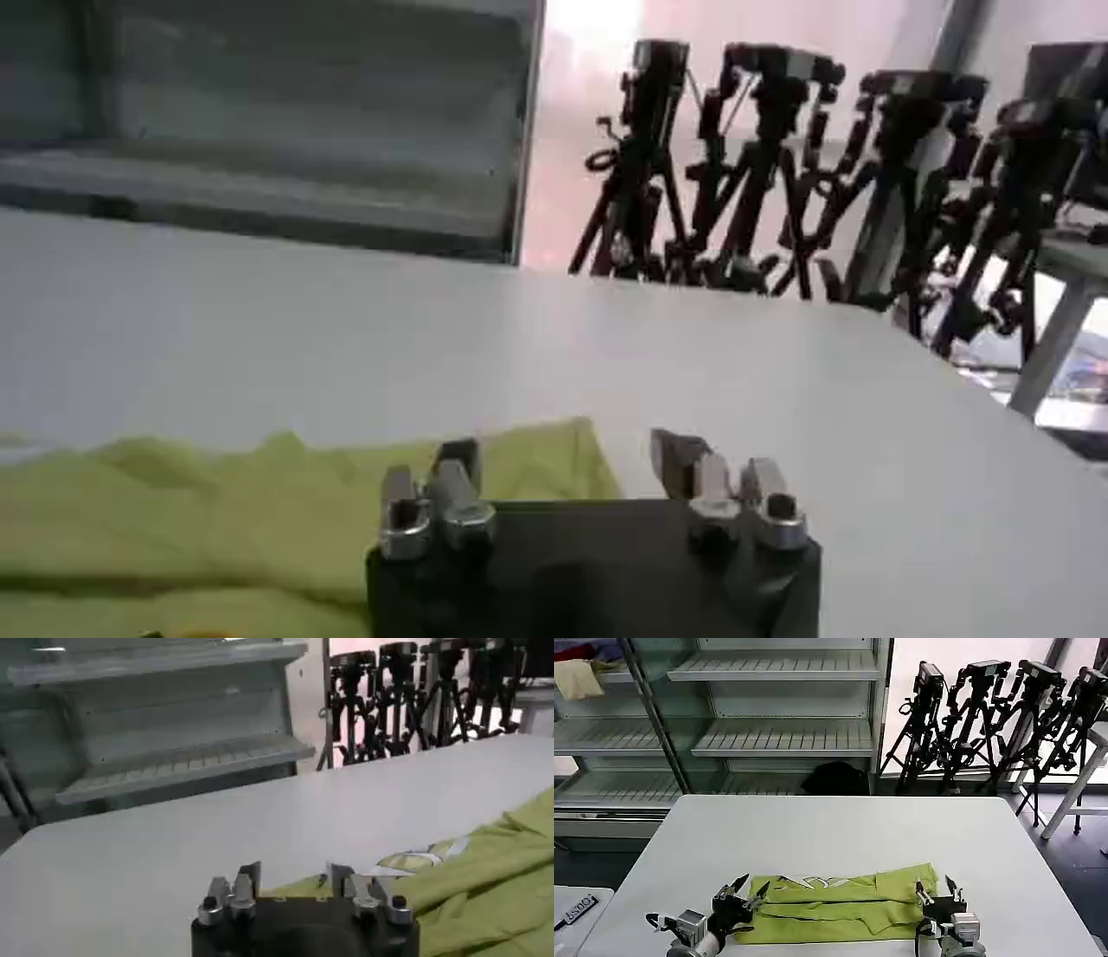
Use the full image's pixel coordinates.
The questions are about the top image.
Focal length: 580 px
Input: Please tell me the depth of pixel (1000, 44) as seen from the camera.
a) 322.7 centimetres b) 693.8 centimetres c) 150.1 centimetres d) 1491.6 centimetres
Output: c
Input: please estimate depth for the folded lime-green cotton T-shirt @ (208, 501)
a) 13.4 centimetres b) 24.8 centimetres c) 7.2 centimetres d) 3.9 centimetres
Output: b
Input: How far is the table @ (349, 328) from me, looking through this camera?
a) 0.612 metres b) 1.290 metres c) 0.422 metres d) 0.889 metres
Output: c
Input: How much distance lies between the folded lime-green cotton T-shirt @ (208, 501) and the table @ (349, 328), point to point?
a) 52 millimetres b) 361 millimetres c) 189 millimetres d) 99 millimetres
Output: c
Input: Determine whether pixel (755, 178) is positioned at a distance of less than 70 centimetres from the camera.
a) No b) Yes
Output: a
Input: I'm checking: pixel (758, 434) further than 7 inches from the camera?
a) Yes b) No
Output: a
